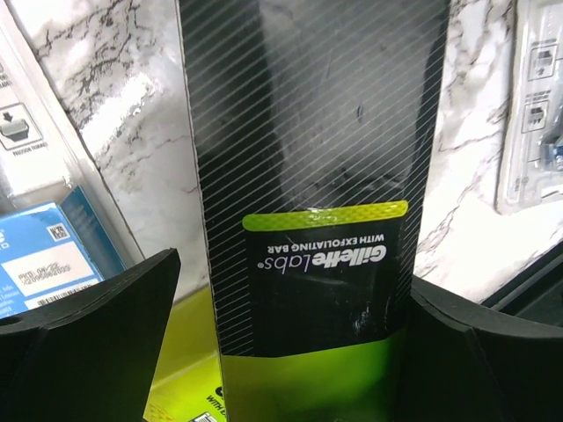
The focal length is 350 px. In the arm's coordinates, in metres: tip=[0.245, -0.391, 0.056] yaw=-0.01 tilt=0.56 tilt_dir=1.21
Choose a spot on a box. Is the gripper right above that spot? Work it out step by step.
Box: at (57, 251)
Going straight down, the gripper lands at: (269, 258)
Offset right in the picture ≈ -0.089 m
Offset up in the picture ≈ 0.004 m
Picture right, in the arm's axes = (cos(yaw), sin(yaw)) = (cos(-0.01), sin(-0.01)) = (1.000, -0.010)
Picture up, in the arm's axes = (-sin(yaw), cos(yaw)) = (0.010, 1.000)
Move = offset right · picture right + offset up · picture up = -0.089 · (1.000, -0.010) + 0.004 · (0.010, 1.000) = (-0.089, 0.005) m
New position = tip + move = (0.245, -0.391) + (-0.089, 0.005) = (0.156, -0.386) m
Distance to move = √((-0.089)² + 0.005²) = 0.089 m
Lined up (within 0.02 m)? 0.089 ≥ 0.02, so no
